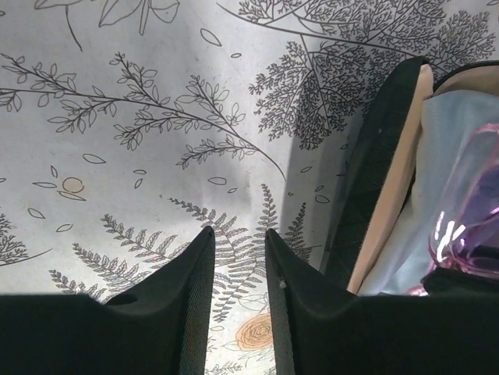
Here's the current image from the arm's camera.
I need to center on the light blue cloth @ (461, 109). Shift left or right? right
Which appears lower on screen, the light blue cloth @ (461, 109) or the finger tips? the finger tips
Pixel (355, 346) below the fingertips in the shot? yes
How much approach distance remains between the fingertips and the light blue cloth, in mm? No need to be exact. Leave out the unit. 33
